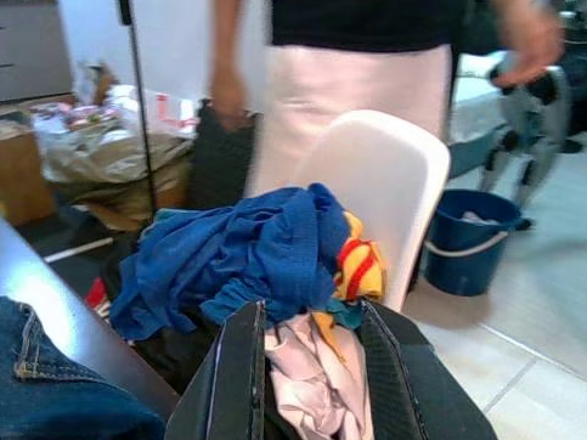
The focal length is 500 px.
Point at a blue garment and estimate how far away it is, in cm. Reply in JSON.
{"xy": [269, 249], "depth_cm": 49.2}
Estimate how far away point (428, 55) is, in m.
0.908
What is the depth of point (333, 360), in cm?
48.6
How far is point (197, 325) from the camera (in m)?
0.491
